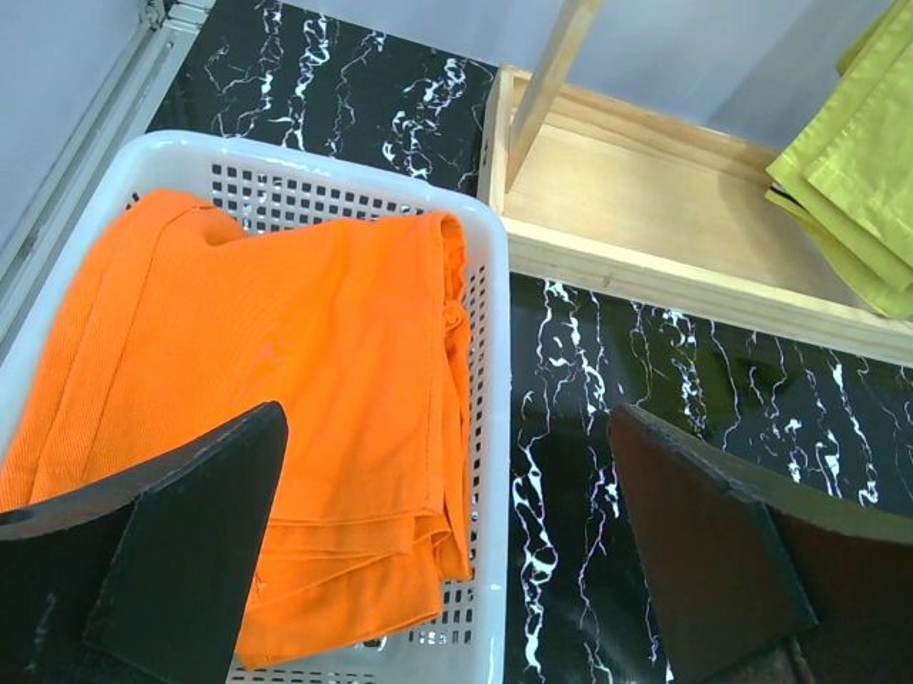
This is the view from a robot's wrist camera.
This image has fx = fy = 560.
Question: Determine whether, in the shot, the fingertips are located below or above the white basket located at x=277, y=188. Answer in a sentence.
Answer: The fingertips appear below the white basket located at x=277, y=188 in the shot.

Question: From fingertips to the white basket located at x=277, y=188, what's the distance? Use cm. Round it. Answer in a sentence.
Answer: The white basket is located 32 cm from the end effector's fingertips.

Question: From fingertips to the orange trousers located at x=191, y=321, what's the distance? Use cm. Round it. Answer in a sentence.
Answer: The orange trousers are located 23 cm from the end effector's fingertips.

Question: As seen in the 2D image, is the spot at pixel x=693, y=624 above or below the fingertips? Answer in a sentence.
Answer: In the 2D image, the spot at pixel x=693, y=624 is below the fingertips.

